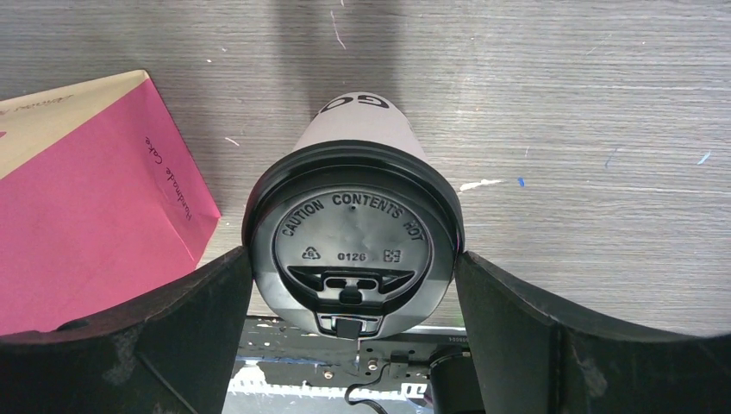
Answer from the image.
The forward offset of the paper bag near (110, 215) from the gripper's fingertips along the approach axis is 0.031 m.
The lateral move that lines the hand up with the paper bag is 0.117 m left.
